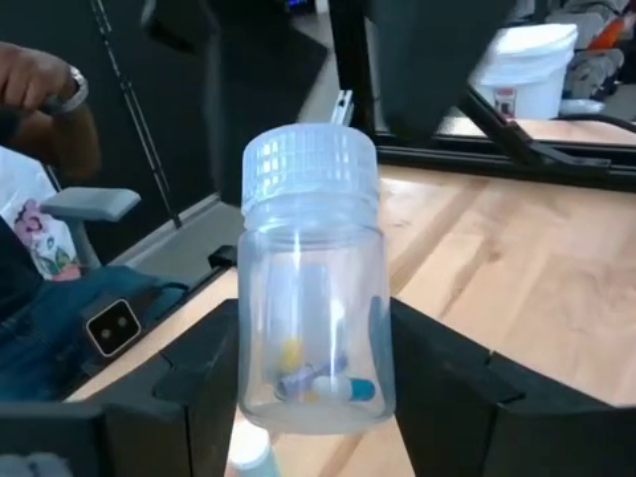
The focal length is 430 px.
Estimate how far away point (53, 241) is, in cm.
178.6
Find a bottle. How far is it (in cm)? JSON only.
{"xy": [314, 382], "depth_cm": 8.2}
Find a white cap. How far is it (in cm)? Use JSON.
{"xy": [251, 437], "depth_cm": 23.3}
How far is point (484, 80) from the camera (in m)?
2.011
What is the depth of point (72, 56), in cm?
182.3
